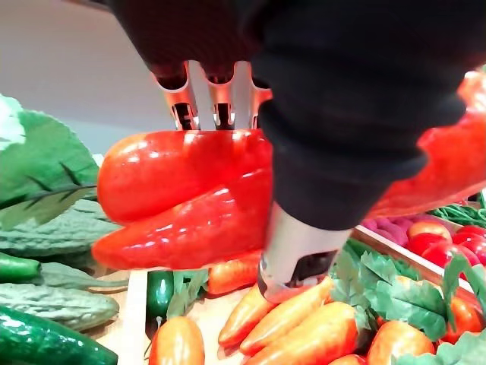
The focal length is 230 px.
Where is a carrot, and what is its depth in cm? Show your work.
Position in the image: (254, 307)
Endpoints: (233, 309), (252, 328)
Size in the image = sqrt((252 - 233)^2 + (328 - 309)^2) = 27 px
Real size: about 2.8 cm
Depth = focal length * real size / size in the image = 230 * 2.8 / 27 = 23.9 cm
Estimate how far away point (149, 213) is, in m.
0.09
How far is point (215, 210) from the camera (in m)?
0.09
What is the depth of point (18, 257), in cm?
24.9
